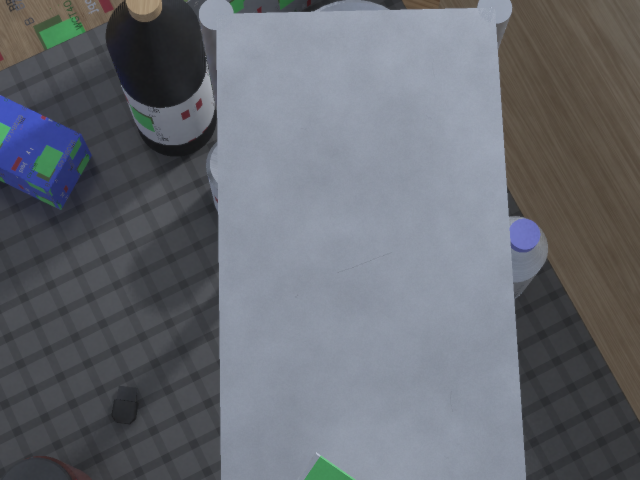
[request] Distance of the plug seen at (125, 405) from the lens? (in m) Digits only.
[reply] 1.36
[request] Tell me the distance from the camera to the point at (11, 174). (in m) Digits only.
[reply] 1.37
[request] I want to know how far the bottle seen at (163, 73) is from the camera. (in m) Digits only.
[reply] 1.21
[request] Which is nearer in depth, the point at (636, 363) or the point at (2, 344)?
[reply] point at (2, 344)
